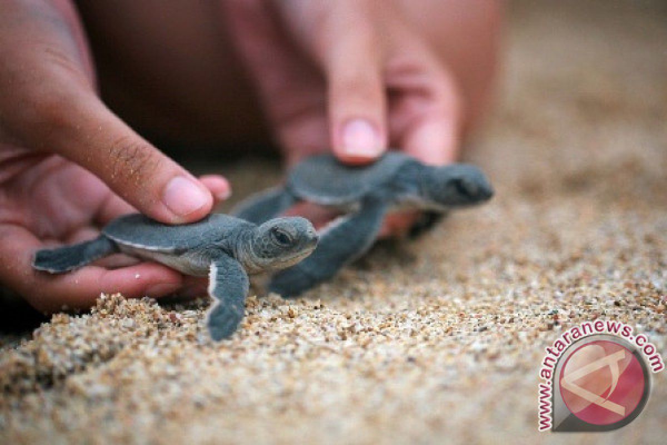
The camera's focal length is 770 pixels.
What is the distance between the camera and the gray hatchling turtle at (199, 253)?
210 mm
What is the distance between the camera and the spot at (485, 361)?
179 mm
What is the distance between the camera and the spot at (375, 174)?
265 mm
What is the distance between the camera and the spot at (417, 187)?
267 mm
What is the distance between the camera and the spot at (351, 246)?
245 mm
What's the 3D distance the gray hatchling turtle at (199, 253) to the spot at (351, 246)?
55 mm
